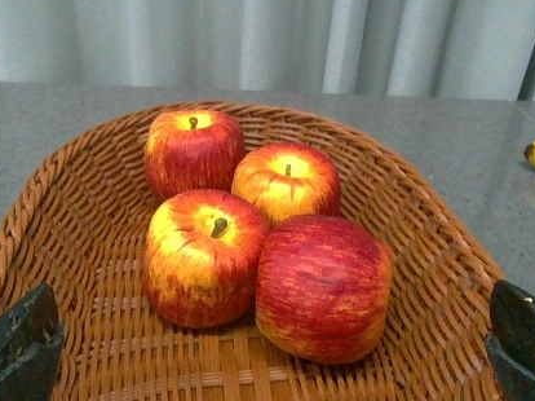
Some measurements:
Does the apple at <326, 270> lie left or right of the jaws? right
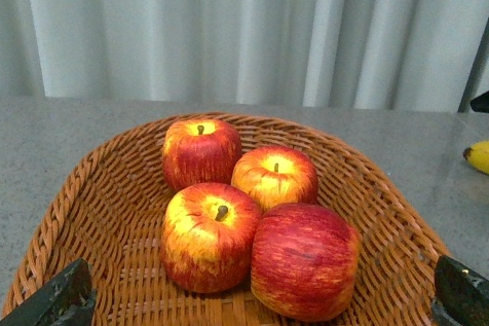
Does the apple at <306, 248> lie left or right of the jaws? right
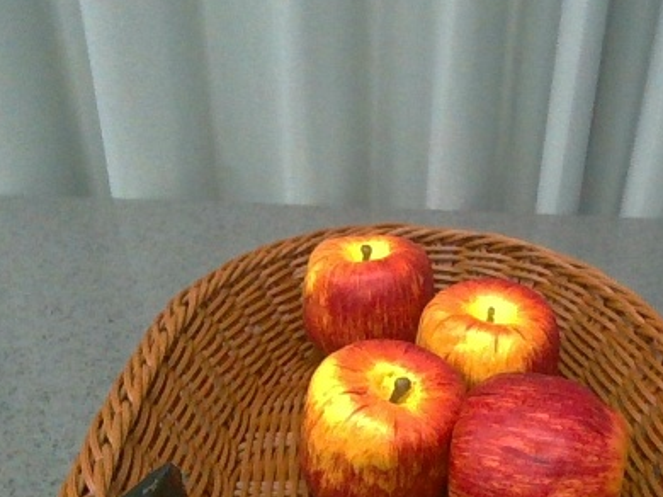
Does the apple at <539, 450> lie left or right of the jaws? right
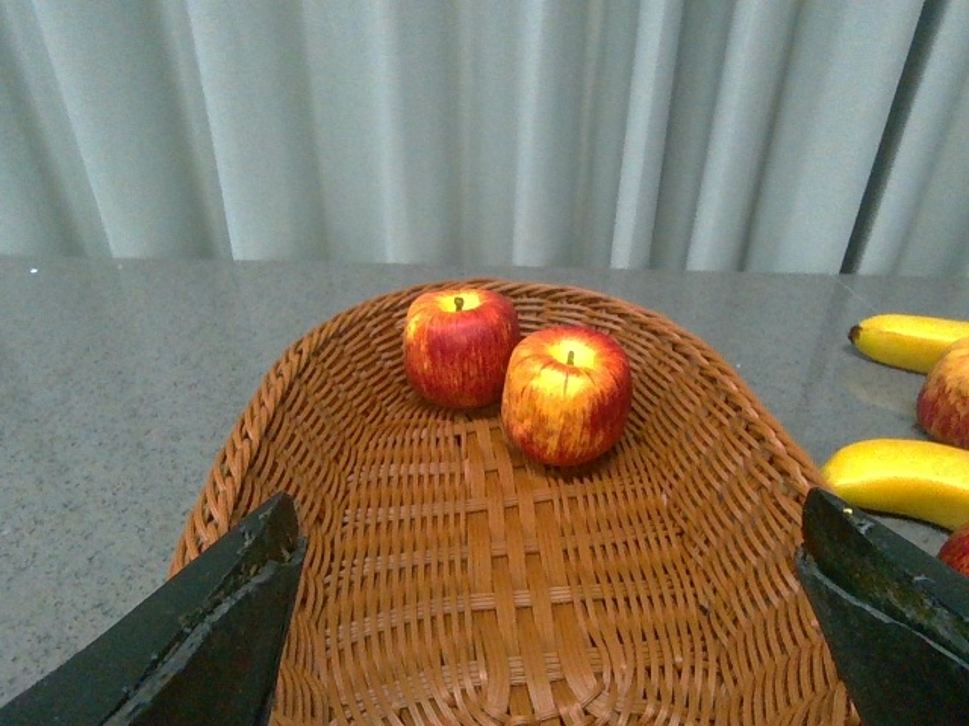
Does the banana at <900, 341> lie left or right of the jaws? right
